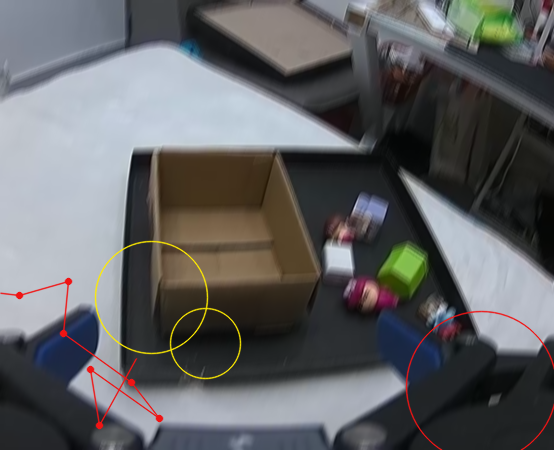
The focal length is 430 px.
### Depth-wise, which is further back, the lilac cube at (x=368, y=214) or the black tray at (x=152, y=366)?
the lilac cube

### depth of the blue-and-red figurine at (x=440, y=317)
48.2cm

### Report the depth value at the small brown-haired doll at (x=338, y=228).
54.4cm

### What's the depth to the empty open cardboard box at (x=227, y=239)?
51.5cm

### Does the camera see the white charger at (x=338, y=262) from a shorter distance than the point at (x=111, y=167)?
yes

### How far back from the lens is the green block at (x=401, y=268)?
49.0cm

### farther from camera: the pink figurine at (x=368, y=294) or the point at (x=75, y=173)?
the point at (x=75, y=173)

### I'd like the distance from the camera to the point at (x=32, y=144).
60.7cm

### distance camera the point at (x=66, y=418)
6.0cm

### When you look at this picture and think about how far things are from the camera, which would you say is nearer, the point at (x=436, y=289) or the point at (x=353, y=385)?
the point at (x=353, y=385)

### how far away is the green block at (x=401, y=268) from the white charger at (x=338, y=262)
7.7cm

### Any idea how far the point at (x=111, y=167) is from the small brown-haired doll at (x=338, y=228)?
33.8cm

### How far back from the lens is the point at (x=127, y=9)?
168.5cm

